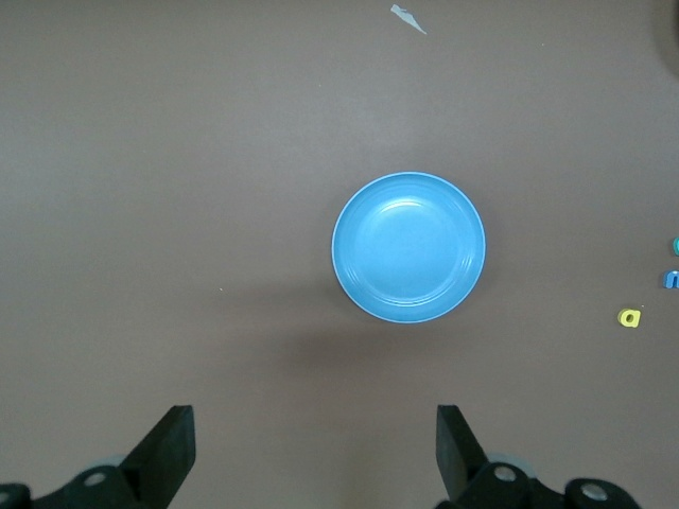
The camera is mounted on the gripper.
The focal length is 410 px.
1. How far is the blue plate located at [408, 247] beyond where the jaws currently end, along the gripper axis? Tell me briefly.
Still 39.0 cm.
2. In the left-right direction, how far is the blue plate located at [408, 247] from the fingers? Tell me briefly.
Close to 9.8 cm right.
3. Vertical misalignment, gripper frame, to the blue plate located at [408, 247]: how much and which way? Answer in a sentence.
Nudge it 4.4 cm up.
